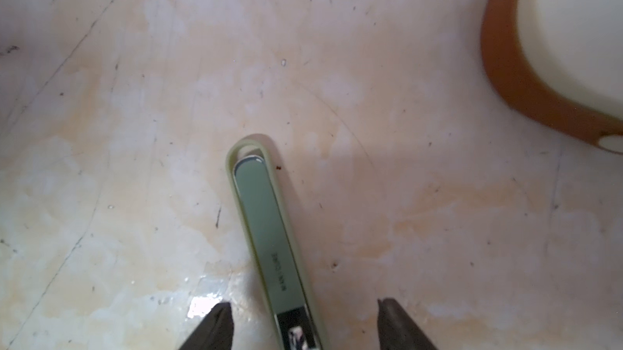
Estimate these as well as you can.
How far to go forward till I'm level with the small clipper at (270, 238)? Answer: about 1.0 in
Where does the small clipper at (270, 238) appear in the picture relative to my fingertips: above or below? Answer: above
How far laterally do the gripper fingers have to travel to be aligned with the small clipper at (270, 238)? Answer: left 0.5 in
